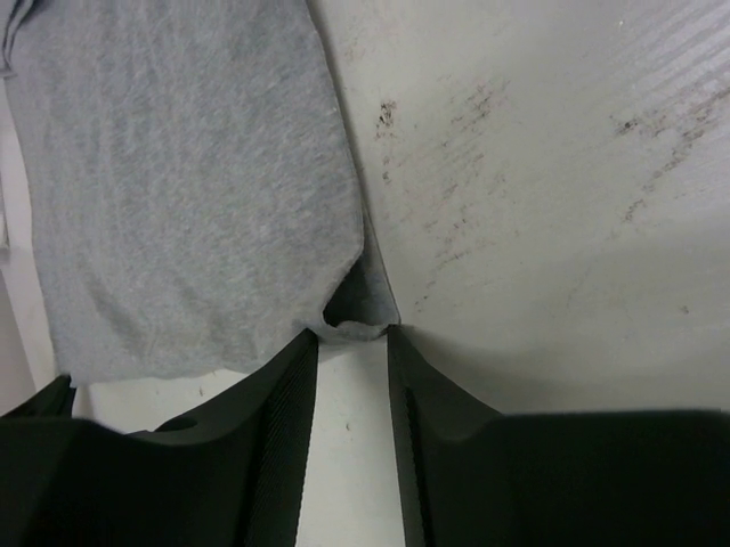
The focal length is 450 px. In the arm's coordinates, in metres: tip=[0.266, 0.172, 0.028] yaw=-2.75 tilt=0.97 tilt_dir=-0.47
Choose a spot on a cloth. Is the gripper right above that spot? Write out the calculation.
Cloth: at (199, 228)
Where the gripper would land: (364, 331)
Gap right in the image ≈ -0.104 m
Gap up in the image ≈ 0.031 m
Image right, in the arm's axes = (cos(yaw), sin(yaw)) = (cos(-2.75), sin(-2.75)) = (-0.924, -0.382)
Image up, in the arm's axes = (-sin(yaw), cos(yaw)) = (0.382, -0.924)
Move = gap right × image right + gap up × image up = -0.104 × (-0.924, -0.382) + 0.031 × (0.382, -0.924) = (0.108, 0.011) m
Target = tip + move = (0.266, 0.172) + (0.108, 0.011) = (0.374, 0.183) m
Distance to move = √(0.108² + 0.011²) = 0.109 m
Lined up (within 0.02 m)? 0.109 ≥ 0.02, so no
